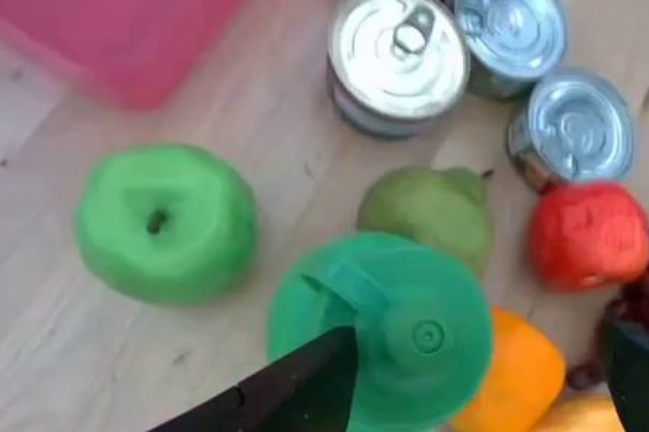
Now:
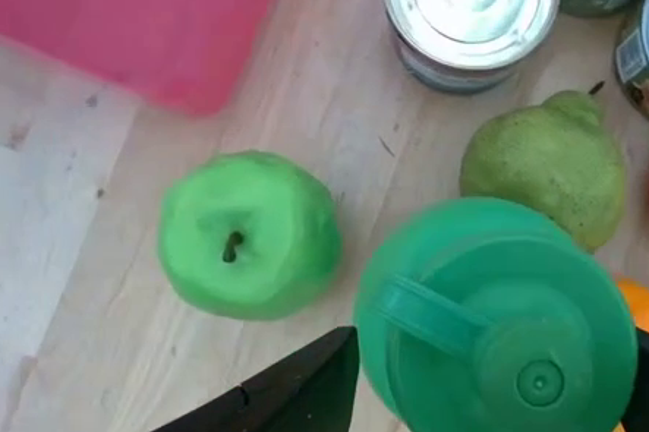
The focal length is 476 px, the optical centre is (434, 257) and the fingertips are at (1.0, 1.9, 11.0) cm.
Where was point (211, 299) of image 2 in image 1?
[123, 269]
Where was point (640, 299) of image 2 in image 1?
[510, 321]
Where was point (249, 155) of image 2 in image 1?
[183, 148]
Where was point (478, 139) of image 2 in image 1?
[380, 184]
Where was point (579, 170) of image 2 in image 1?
[455, 225]
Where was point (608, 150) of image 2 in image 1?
[480, 215]
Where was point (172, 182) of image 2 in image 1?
[88, 166]
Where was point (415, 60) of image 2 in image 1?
[344, 100]
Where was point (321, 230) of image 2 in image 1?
[243, 226]
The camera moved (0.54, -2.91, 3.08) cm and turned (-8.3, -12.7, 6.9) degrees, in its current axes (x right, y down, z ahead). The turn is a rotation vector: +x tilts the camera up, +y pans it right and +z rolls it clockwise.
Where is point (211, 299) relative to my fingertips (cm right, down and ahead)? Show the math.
Same point in image 1: (123, 269)
Lens distortion: small
Without the rotation = (123, 269) rotated by (8.3, 12.7, -6.9) degrees = (255, 230)
Parallax in y = 230 - 299 = -69 px
Pixels from centre = 230 - 257 = -27 px
Depth = (focal length × move down - pixels from centre × move ahead) / parallax = (476 × (-2.91) - (-27) × 3.08) / (-69) = (-1385.16 - (-83.16)) / (-69) = -1302 / (-69) = 18.9 cm
Right of the camera = (x - centre x) × depth / focal length = (211 - 434) × 18.9 / 476 = -8.9 cm
Down from the camera = (y - centre y) × depth / focal length = (299 - 257) × 18.9 / 476 = 1.7 cm
Offset = (right, down, depth) - fingertips = (-8.9, 1.7, 18.9) - (1.0, 1.9, 11.0) = (-9.9, -0.2, 7.9) cm
If I closed now, would that point be between the fingertips? no
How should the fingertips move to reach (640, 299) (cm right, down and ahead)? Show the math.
Same point in image 1: (510, 321)
Lens distortion: small
Without the rotation = (510, 321) rotated by (8.3, 12.7, -6.9) degrees = (626, 237)
Parallax in y = 237 - 299 = -62 px
Pixels from centre = 237 - 257 = -20 px
Depth = (focal length × move down - pixels from centre × move ahead) / parallax = (476 × (-2.91) - (-20) × 3.08) / (-62) = (-1385.16 - (-61.6)) / (-62) = -1323.56 / (-62) = 21.3 cm
Right of the camera = (x - centre x) × depth / focal length = (640 - 434) × 21.3 / 476 = 9.2 cm
Down from the camera = (y - centre y) × depth / focal length = (299 - 257) × 21.3 / 476 = 1.9 cm
Offset = (right, down, depth) - fingertips = (9.2, 1.9, 21.3) - (1.0, 1.9, 11.0) = (8.2, 0.0, 10.3) cm
If I closed now, would that point be between the fingertips? no
